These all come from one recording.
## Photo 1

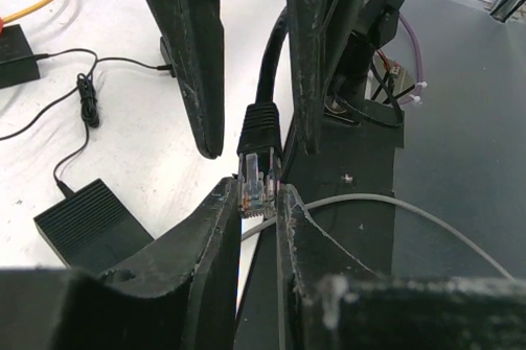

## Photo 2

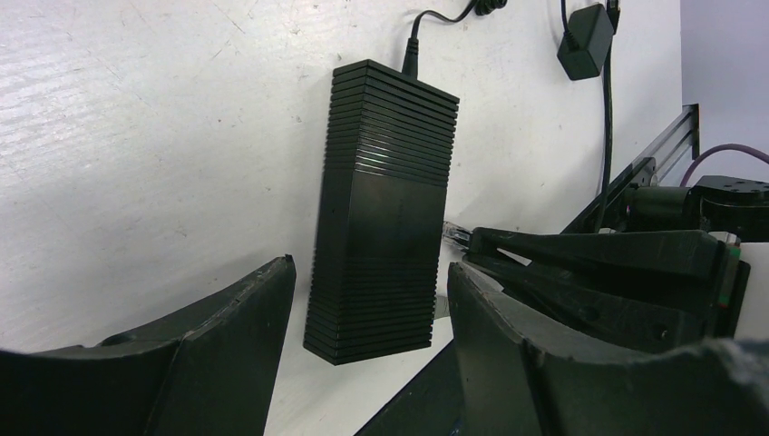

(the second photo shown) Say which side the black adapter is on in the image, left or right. right
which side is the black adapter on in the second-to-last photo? left
